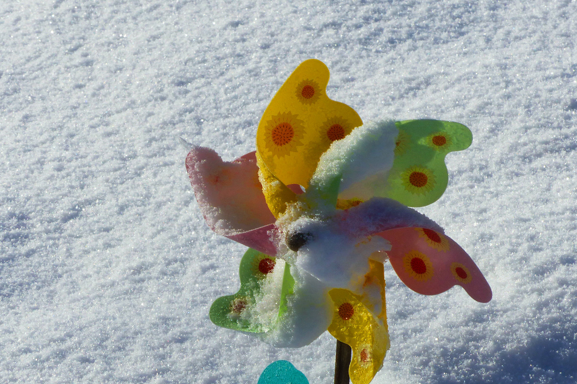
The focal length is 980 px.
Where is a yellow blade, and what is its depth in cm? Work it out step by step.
Position in the image: (303, 123)
Opposite edges: (280, 180), (324, 64)
Size in pixels = √((324 - 280)² + (180 - 64)²) = 124 px
True size ≈ 9.5 cm
Distance = focal length · true size / size in pixels = 980 · 9.5 / 124 = 75.1 cm
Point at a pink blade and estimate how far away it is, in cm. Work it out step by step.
Position in the image: (434, 264)
Opposite edges: (378, 233), (491, 292)
Size in pixels = √((491 - 378)² + (292 - 233)²) = 127 px
True size ≈ 9.7 cm
Distance = focal length · true size / size in pixels = 980 · 9.7 / 127 = 74.9 cm
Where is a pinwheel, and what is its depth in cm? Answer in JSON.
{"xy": [332, 224], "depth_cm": 73.1}
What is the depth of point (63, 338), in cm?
93.6
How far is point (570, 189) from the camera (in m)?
1.038
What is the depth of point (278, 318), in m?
0.754
